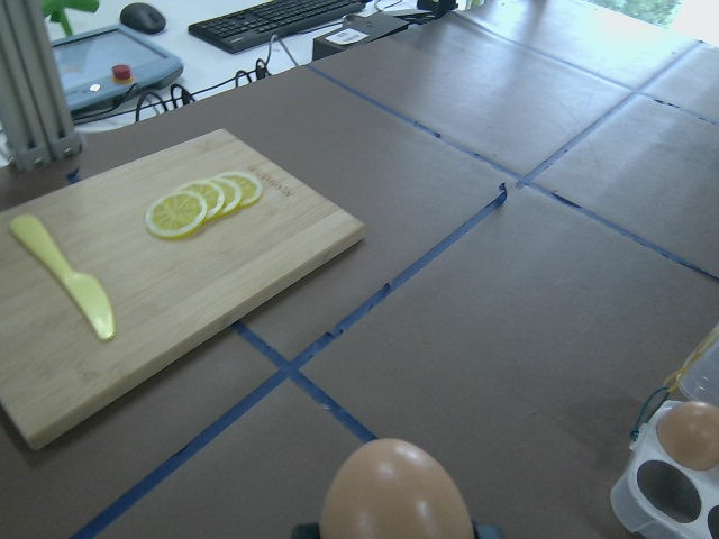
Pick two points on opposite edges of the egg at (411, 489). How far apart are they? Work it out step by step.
Real size ≈ 3.9 cm
Edge pixels: (329, 489), (457, 489)
Size in pixels = 457 − 329 = 128 px
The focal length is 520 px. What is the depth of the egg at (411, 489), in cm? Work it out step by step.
Depth = focal length × real size ÷ size in pixels = 520 × 3.9 ÷ 128 = 15.8 cm
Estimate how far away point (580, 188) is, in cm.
65.5
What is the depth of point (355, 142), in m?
0.679
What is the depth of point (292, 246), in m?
0.494
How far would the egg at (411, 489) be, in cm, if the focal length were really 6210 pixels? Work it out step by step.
Depth = focal length × real size ÷ size in pixels = 6210 × 3.9 ÷ 128 = 189.2 cm
